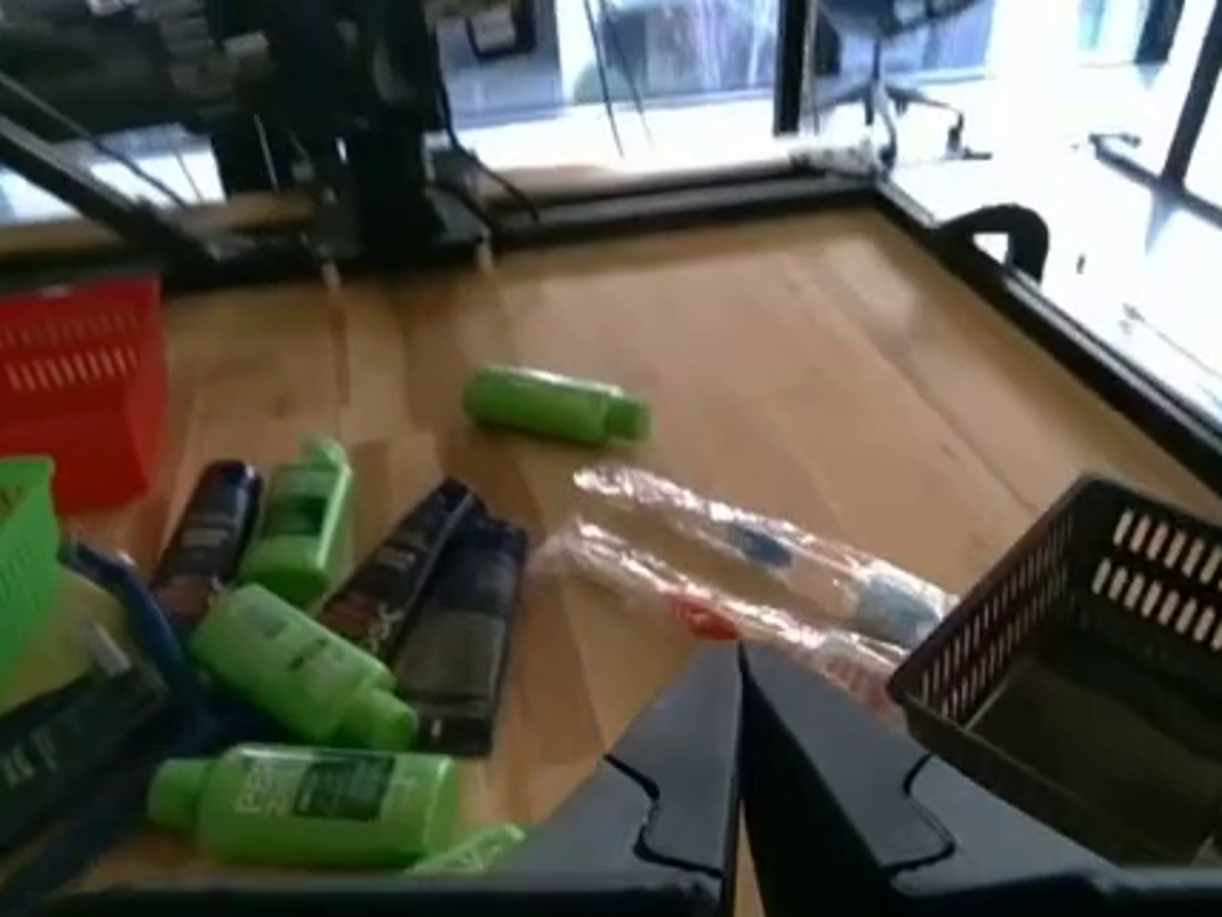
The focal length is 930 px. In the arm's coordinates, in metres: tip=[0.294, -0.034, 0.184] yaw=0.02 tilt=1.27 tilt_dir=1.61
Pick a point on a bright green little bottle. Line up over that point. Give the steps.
Bright green little bottle: pixel (295, 558)
Where the gripper would land: below the image
Offset right in the image ≈ -0.174 m
Offset up in the image ≈ 0.219 m
Image right, in the arm's axes = (cos(yaw), sin(yaw)) = (cos(0.02), sin(0.02)) = (1.000, 0.020)
Image up, in the arm's axes = (-sin(yaw), cos(yaw)) = (-0.020, 1.000)
Move = offset right × image right + offset up × image up = -0.174 × (1.000, 0.020) + 0.219 × (-0.020, 1.000) = (-0.178, 0.216) m
Goal = tip + move = (0.294, -0.034) + (-0.178, 0.216) = (0.116, 0.182) m
Length of the move = √((-0.178)² + 0.216²) = 0.280 m
Lined up to begin with (within 0.02 m)? 0.280 ≥ 0.02, so no
